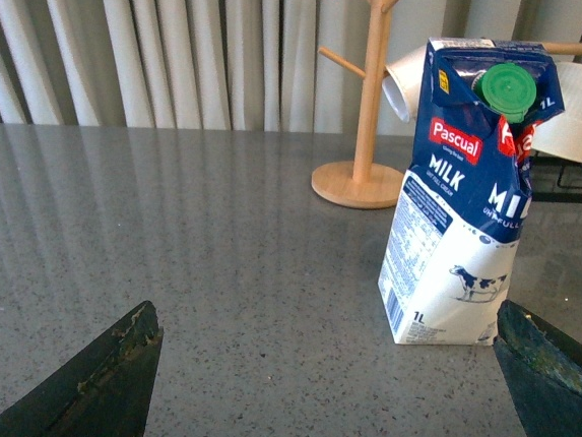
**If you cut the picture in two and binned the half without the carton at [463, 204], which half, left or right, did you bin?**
left

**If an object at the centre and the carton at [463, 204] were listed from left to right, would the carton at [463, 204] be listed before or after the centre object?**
after

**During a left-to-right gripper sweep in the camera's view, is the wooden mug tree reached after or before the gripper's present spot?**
after

